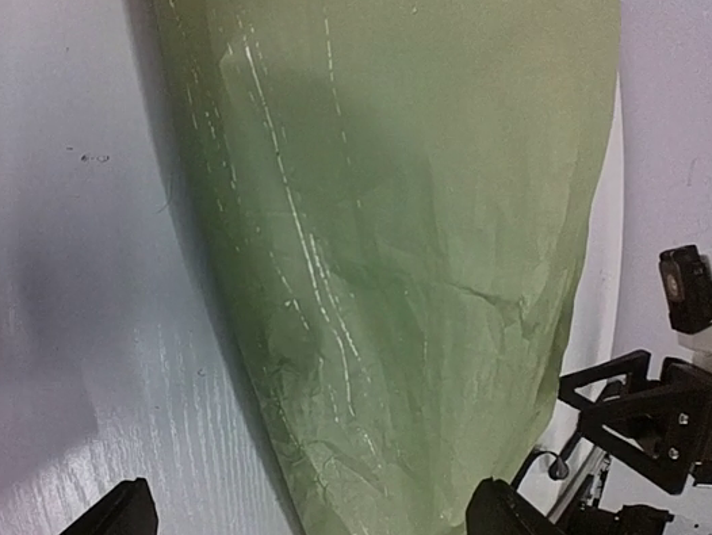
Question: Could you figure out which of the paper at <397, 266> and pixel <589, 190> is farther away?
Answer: It would be pixel <589, 190>.

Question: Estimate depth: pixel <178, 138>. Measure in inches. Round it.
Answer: Pixel <178, 138> sits about 4 in away.

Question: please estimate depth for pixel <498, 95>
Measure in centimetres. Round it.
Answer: Pixel <498, 95> sits about 14 cm away.

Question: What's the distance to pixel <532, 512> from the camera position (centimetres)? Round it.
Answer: Somewhere near 8 cm.

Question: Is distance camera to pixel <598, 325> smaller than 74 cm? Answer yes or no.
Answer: Yes

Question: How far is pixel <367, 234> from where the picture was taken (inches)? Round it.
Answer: 5 in or so.

